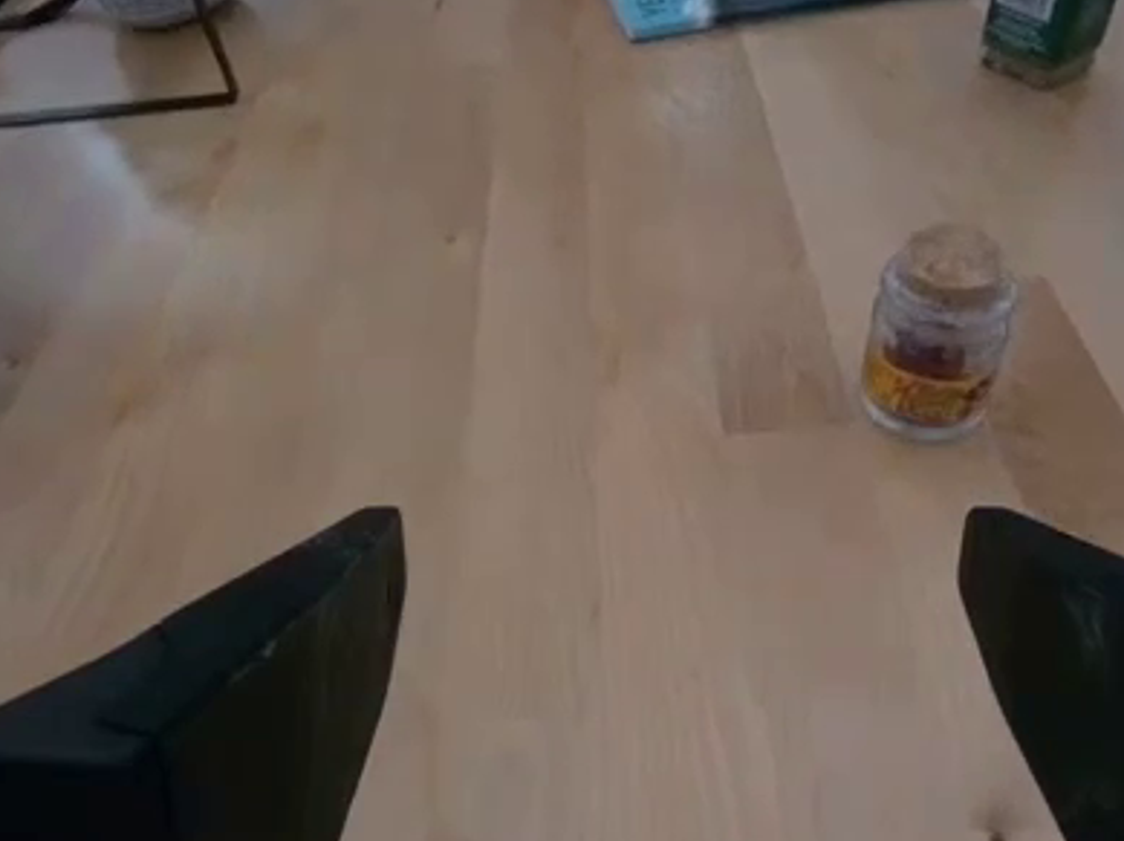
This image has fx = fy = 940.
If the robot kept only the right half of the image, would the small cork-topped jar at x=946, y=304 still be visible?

yes

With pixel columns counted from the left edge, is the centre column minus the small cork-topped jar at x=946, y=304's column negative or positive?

negative

